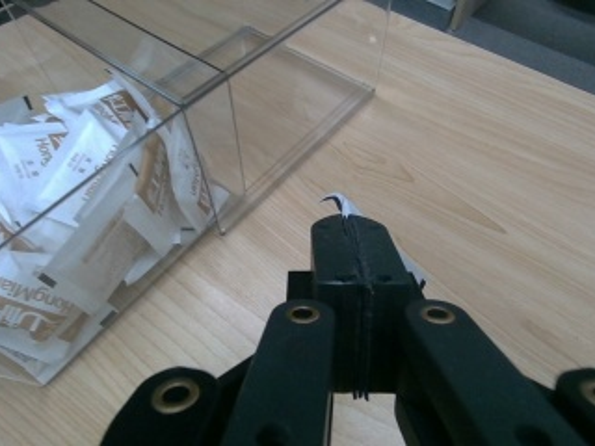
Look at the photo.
Find the distance between the white sachets @ column 4, row 279 and the camera. Use meters. -> The white sachets @ column 4, row 279 sits about 0.18 metres away.
Who is nearer to the camera, the spot at pixel column 90, row 396 or the spot at pixel column 326, row 121? -> Closer: the spot at pixel column 90, row 396
what is the distance from camera to the spot at pixel column 103, row 106 minus the distance to the spot at pixel column 71, row 233
Use meters. -> 0.06 metres more distance.
Compute the depth of the spot at pixel column 250, row 268 in camera coordinates. Use meters. -> 0.25 metres or so.
Which one is deeper in the image, the spot at pixel column 532, row 279 or the spot at pixel column 123, row 183? -> Looks like the spot at pixel column 532, row 279.
